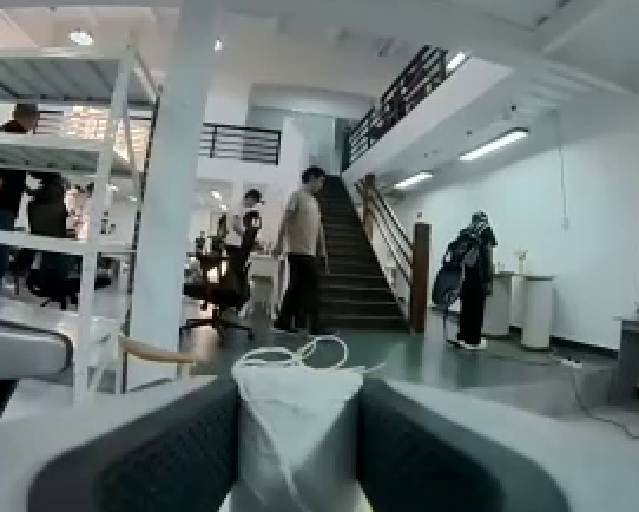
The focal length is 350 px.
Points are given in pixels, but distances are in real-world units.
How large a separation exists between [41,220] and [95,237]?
1.46 metres

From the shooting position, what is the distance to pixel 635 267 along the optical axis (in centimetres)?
258.2

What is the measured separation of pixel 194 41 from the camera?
181.8 centimetres

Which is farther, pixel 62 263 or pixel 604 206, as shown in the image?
pixel 604 206

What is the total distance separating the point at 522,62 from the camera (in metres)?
2.34

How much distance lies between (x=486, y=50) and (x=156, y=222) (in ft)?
8.42

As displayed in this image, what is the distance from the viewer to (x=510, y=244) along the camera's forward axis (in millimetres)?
4248

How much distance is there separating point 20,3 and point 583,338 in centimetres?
562.6

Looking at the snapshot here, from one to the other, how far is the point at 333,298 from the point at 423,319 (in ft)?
3.52

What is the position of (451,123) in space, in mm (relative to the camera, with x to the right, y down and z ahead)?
(1544, -1498, 3807)

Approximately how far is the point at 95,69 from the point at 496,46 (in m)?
2.62

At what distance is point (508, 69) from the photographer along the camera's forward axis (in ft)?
8.31

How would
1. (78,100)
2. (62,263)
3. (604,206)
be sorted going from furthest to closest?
(604,206) > (62,263) > (78,100)

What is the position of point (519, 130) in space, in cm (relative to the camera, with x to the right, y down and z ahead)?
(217.8, -129.5, 341.1)

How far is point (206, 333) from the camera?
3.10 m

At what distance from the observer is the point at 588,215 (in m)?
3.10

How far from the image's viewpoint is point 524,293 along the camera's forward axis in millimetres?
3514

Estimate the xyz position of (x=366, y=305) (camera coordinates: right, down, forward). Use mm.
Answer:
(562, 597, 4268)

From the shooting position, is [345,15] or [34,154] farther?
[345,15]

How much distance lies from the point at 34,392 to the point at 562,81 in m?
4.86

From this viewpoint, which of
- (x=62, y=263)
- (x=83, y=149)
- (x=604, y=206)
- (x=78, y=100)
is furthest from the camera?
(x=604, y=206)

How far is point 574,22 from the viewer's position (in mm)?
1819
